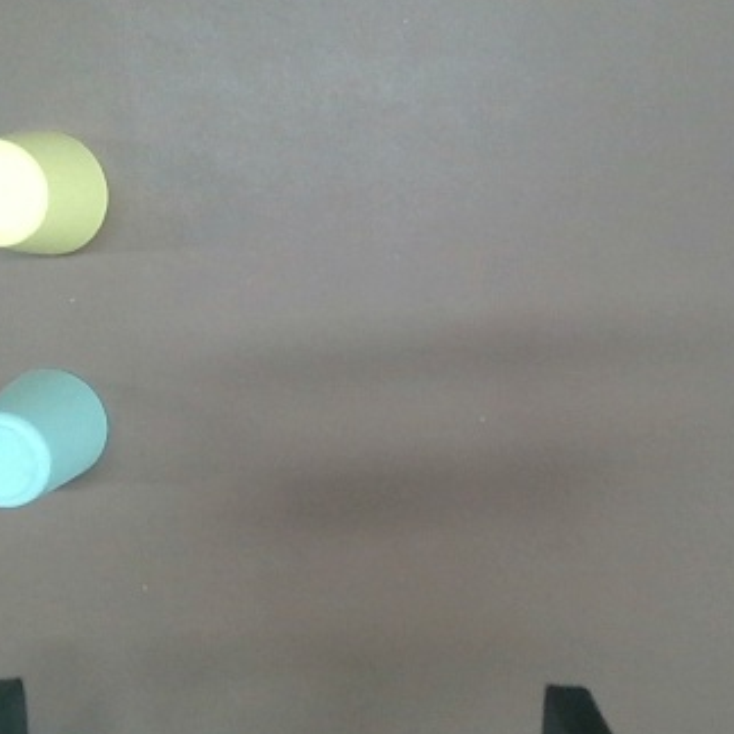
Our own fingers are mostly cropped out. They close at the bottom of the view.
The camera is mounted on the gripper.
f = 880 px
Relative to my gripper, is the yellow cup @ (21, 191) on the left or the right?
left
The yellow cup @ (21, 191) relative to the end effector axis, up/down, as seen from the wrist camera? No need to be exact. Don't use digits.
up: one hundred twenty-eight millimetres
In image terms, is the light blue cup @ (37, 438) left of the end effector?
yes
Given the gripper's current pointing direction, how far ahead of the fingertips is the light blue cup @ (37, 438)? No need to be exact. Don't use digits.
three hundred thirty-one millimetres
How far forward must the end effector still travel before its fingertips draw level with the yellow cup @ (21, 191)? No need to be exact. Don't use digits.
three hundred twenty millimetres
